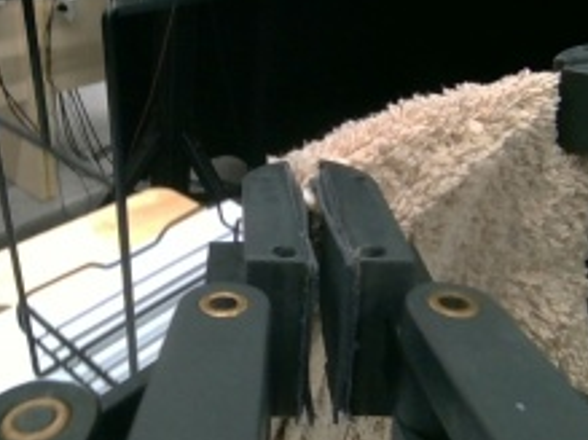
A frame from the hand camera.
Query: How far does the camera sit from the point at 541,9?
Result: Depth: 105.6 centimetres.
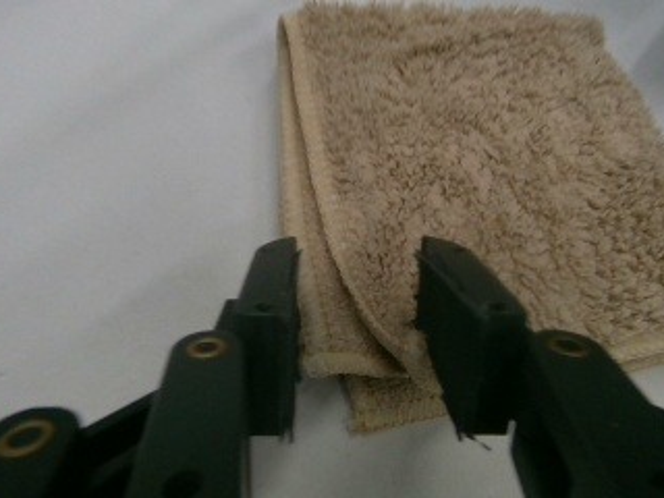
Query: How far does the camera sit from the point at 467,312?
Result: Depth: 7.7 centimetres.
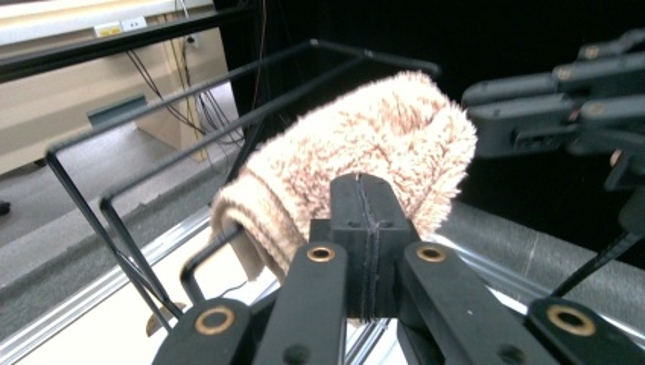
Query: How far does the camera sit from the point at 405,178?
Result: Depth: 14.6 centimetres.
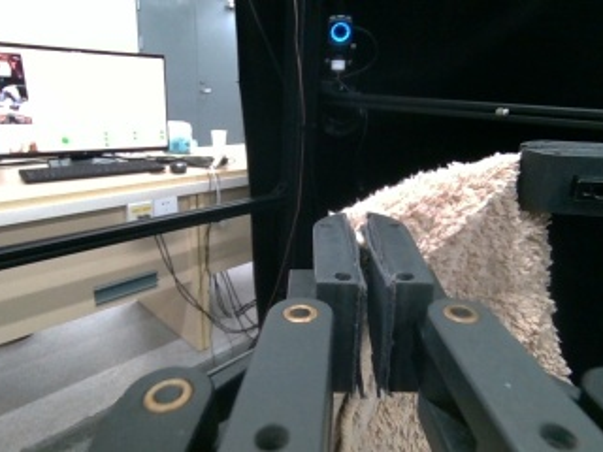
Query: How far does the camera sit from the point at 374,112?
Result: Depth: 126.2 centimetres.
